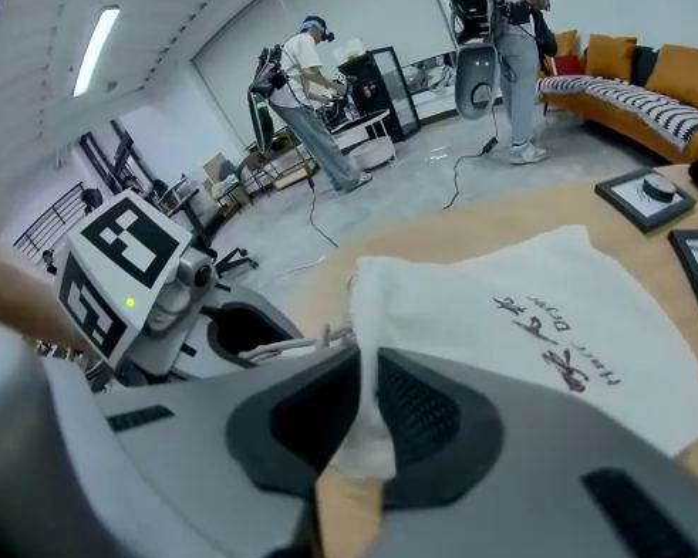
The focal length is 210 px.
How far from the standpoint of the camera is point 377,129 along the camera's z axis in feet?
6.354

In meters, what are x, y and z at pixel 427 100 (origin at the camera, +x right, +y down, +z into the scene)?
(0.898, -2.127, 1.915)

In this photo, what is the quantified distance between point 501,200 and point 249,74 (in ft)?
11.989

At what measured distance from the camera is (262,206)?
279.8 centimetres

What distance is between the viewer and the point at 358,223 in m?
1.319

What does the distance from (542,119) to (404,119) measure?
1.478m

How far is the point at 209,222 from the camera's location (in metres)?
1.354

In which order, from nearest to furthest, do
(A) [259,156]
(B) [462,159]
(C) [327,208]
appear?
(B) [462,159] < (C) [327,208] < (A) [259,156]

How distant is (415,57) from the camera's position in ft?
5.318

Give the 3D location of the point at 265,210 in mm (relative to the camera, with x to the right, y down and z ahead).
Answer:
(-1082, -841, 2584)

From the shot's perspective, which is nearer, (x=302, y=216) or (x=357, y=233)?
(x=357, y=233)

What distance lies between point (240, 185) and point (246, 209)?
45.1 cm

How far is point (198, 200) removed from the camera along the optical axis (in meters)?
3.645

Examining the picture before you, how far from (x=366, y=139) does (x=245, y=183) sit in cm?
210.4

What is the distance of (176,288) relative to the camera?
136 millimetres

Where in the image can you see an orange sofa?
(647, 75)

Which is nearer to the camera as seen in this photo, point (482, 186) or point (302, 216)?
point (482, 186)

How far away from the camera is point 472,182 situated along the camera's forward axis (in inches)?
40.77
